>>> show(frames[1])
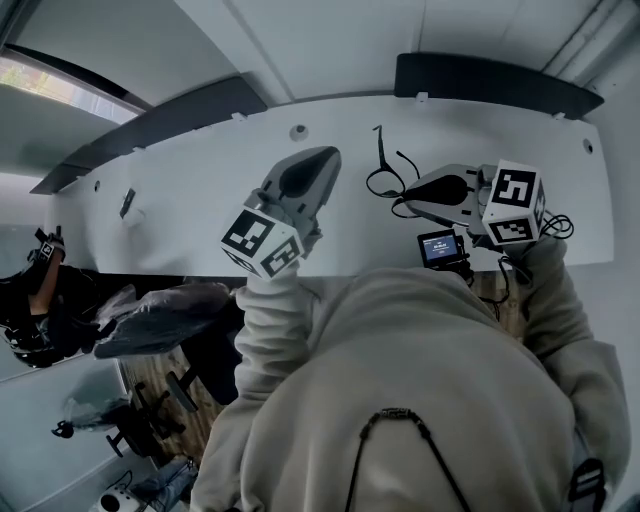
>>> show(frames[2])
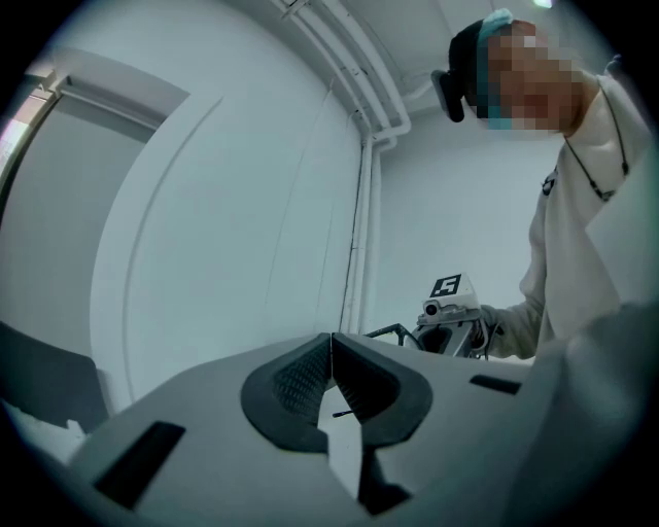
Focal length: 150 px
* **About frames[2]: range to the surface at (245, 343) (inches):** 19
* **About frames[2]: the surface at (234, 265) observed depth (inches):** 19
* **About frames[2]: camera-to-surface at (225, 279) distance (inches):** 18
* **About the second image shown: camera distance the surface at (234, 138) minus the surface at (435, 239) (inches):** -21
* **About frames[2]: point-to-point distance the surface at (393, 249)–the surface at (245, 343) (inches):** 44
